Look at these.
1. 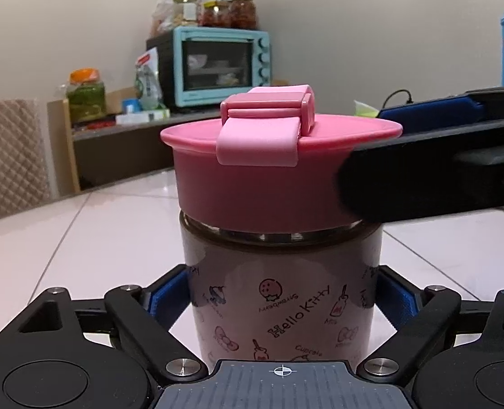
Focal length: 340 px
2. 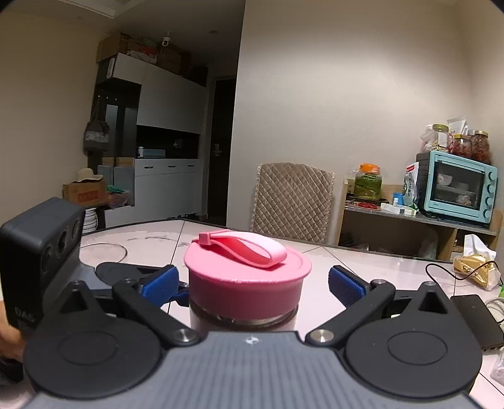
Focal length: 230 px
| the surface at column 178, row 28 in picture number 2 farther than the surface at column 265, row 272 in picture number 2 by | 161 cm |
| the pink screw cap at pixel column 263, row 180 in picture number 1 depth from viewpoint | 8 cm |
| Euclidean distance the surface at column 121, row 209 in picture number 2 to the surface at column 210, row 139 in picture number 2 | 164 cm |
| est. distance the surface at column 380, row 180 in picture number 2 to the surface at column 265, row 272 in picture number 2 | 115 cm |
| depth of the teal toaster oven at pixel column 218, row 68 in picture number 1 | 120 cm |
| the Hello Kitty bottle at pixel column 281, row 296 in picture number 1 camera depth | 10 cm |
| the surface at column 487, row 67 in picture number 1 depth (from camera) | 73 cm |
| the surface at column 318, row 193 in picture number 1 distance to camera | 8 cm |
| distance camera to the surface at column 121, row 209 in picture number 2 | 203 cm |
